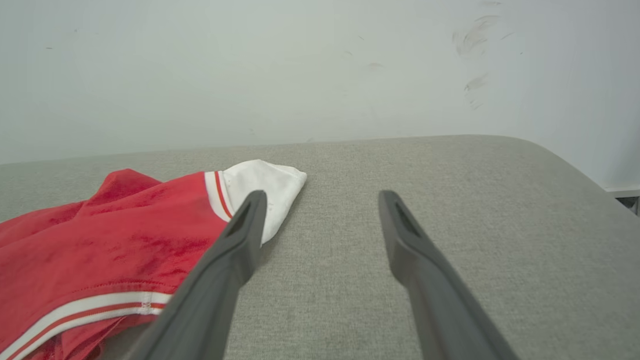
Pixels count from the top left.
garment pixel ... [94, 232]
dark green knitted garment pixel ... not in this picture
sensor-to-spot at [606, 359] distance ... 16.6 cm
